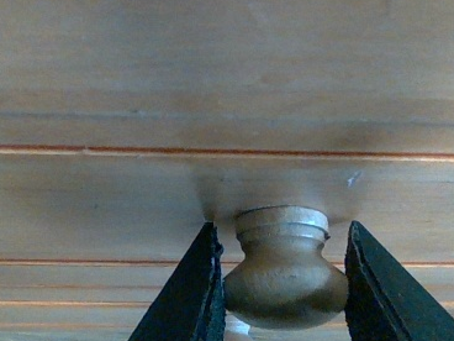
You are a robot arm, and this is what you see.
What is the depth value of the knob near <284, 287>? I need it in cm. It's about 8.4 centimetres away.
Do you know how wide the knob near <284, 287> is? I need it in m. Just about 0.017 metres.
